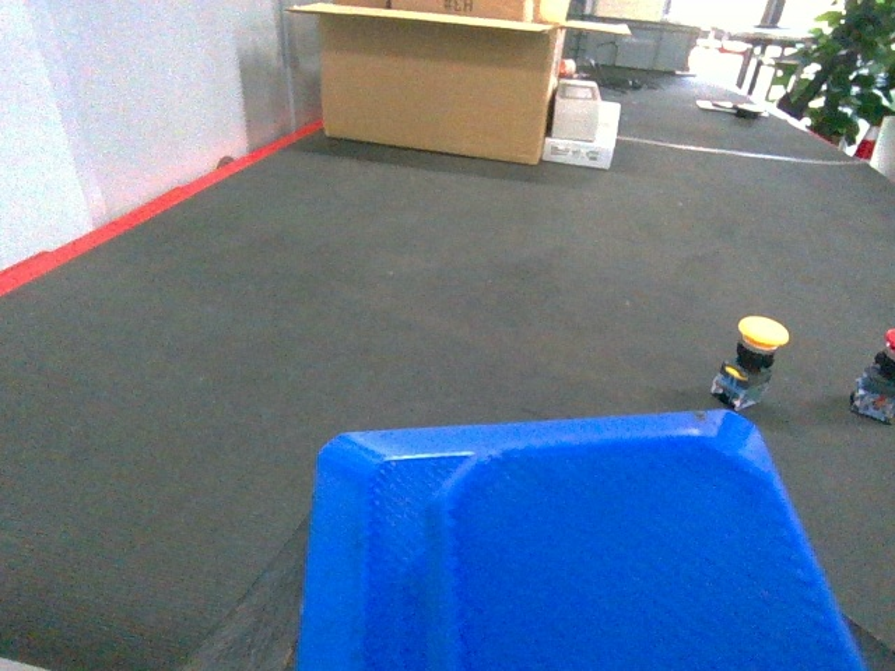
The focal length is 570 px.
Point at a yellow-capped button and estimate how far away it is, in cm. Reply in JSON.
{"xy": [762, 334], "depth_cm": 47.1}
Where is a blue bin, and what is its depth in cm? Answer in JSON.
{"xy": [434, 506], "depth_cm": 6.5}
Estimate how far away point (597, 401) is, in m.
0.512
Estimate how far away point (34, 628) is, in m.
0.328
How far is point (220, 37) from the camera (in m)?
0.974
